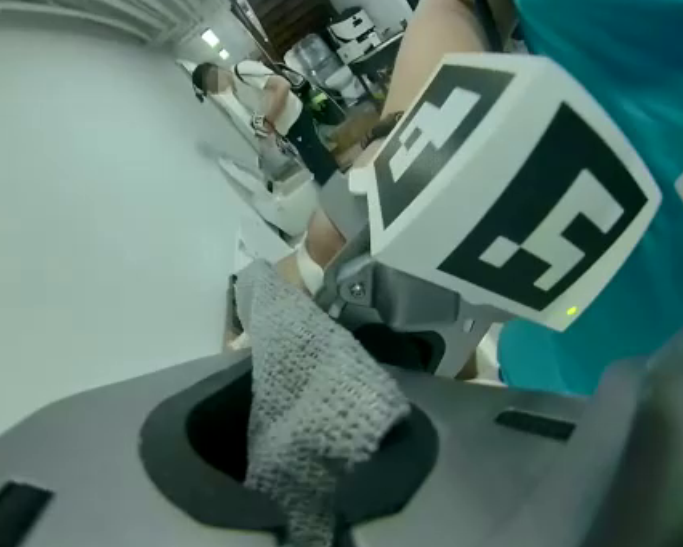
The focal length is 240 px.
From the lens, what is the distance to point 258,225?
1.254m

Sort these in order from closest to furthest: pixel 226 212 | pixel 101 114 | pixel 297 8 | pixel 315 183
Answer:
1. pixel 101 114
2. pixel 226 212
3. pixel 315 183
4. pixel 297 8

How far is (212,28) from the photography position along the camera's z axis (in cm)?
240.4

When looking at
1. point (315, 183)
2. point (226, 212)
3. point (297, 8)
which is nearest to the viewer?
point (226, 212)

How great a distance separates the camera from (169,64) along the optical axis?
180.8cm

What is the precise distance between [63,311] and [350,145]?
9.719 feet

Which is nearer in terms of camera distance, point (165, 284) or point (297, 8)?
point (165, 284)

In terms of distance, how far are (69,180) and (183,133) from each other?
128.0cm

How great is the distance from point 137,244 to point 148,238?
0.075 meters

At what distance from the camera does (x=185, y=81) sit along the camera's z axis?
2.064 m

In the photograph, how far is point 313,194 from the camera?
6.530 feet

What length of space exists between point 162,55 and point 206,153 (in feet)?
6.890

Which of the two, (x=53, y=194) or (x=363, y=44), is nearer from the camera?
(x=53, y=194)

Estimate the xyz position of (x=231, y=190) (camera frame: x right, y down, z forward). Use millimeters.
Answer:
(-873, -671, 1733)

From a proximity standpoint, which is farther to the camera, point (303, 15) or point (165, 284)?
point (303, 15)

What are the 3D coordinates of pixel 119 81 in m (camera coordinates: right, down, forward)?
(-1.431, -1.286, 0.848)

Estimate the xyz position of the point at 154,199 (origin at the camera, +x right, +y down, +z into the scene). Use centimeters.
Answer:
(-84.9, -32.4, 85.7)

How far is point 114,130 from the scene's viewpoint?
723 millimetres

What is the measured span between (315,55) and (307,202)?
2428 mm

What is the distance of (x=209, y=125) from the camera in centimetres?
201.1

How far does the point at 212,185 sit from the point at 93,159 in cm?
91.4

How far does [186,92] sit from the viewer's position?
1911 mm

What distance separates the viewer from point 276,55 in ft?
9.821
